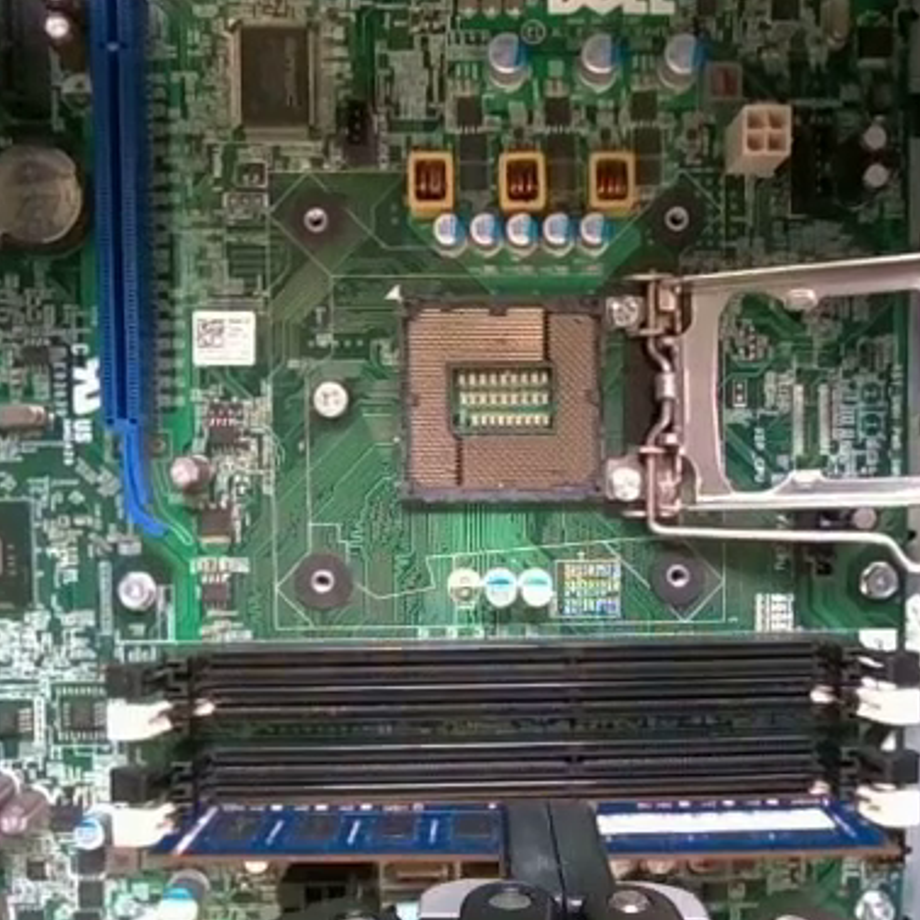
Looking through the camera, the ram is about 186 mm away.
The distance of the bare socket at column 502, row 397 from the ram at column 453, row 831 is about 88 mm.
The bare socket has a width of 40 mm.
